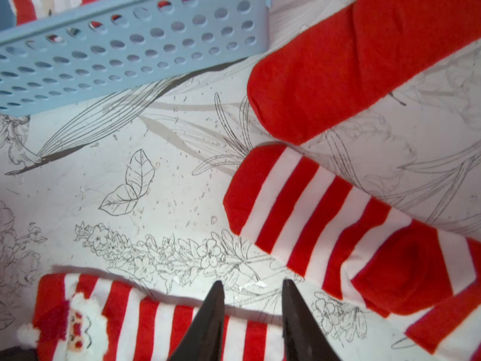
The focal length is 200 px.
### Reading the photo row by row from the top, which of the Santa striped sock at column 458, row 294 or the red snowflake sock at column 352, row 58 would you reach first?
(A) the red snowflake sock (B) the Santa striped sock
A

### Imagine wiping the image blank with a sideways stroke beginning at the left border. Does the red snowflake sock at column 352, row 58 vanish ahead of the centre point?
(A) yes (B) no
B

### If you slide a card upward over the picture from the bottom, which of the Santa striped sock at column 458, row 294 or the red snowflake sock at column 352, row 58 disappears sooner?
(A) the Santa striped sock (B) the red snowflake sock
A

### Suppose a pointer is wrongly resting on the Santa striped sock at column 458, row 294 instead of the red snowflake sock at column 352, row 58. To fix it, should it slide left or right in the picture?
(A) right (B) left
B

